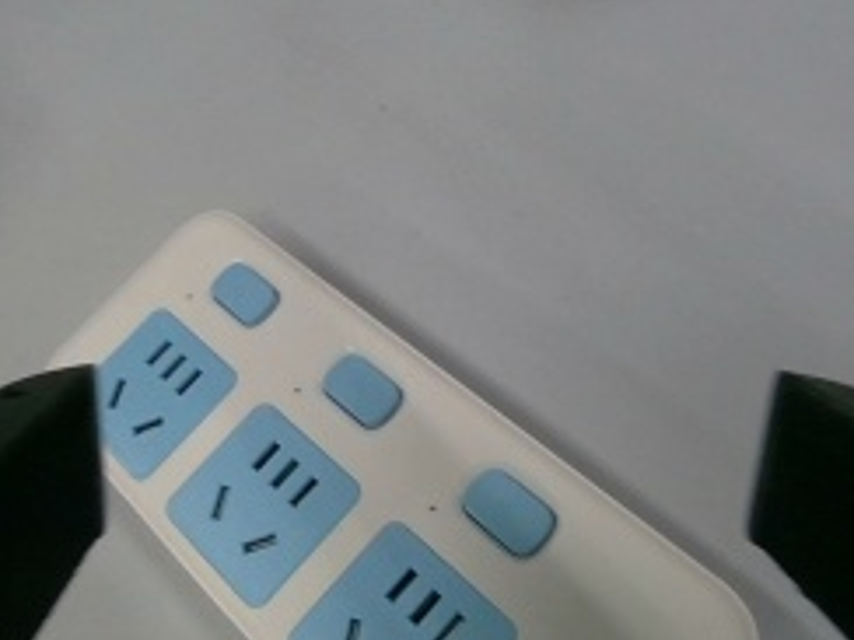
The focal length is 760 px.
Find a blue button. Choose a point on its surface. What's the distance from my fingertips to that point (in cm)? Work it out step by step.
Where the fingertips would meet: at (408, 386), depth ≈ 11.2 cm
Blue button: at (505, 508), depth ≈ 15.2 cm
Ahead = object depth - fingertip depth = 15.2 - 11.2 = 4.0 cm
Right of the fingertips ≈ 2.2 cm
Down from the fingertips ≈ 2.7 cm
Distance = √(ahead² + right² + down²) = √(4.0² + 2.2² + 2.7²) = 5.3 cm
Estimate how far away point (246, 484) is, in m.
0.17
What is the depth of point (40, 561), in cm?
7.7
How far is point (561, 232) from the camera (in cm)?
20.8
